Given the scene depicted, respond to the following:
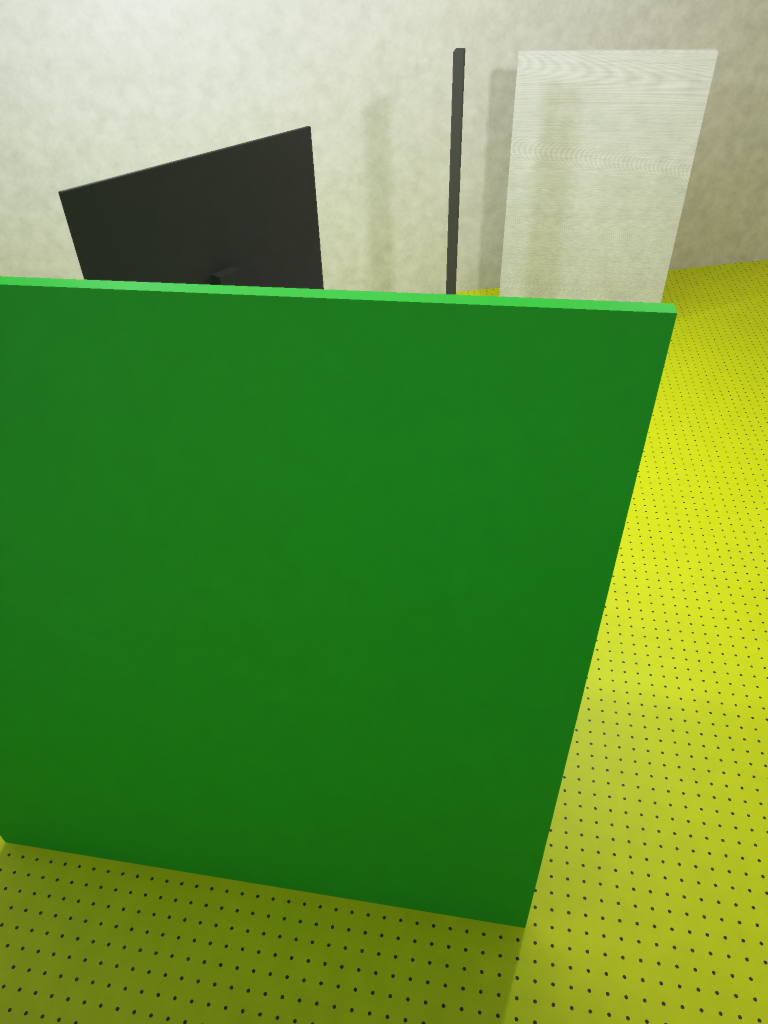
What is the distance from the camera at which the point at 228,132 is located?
125.89 inches

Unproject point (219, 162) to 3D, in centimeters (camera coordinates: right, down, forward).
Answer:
(-29.8, -63.4, 129.2)

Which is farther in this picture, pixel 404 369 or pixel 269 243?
pixel 269 243

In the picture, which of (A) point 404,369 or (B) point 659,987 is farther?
(B) point 659,987

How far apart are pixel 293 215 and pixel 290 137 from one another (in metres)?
0.144

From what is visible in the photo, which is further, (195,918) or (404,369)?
(195,918)

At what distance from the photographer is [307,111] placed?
320.7 cm

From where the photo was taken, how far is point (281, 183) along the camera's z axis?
1.420m

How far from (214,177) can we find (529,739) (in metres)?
1.102

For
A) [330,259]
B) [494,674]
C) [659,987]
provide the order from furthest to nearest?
[330,259]
[659,987]
[494,674]

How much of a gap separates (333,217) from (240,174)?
91.57 inches

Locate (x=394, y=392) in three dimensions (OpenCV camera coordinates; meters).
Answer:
(0.010, -0.116, 0.695)

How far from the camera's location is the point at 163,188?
4.023 feet

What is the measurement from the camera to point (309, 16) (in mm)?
2991

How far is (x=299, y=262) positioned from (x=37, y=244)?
2.401m

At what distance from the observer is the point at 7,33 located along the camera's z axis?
2.833m

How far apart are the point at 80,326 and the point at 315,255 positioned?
957mm

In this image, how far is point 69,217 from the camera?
112.1 cm

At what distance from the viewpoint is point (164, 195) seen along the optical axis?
123.3 centimetres

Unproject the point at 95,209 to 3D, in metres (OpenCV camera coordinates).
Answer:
(-0.465, -0.487, 1.148)

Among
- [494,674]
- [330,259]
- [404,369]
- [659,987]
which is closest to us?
[404,369]

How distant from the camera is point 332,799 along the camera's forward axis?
1216 mm

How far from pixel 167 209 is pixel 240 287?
0.704m
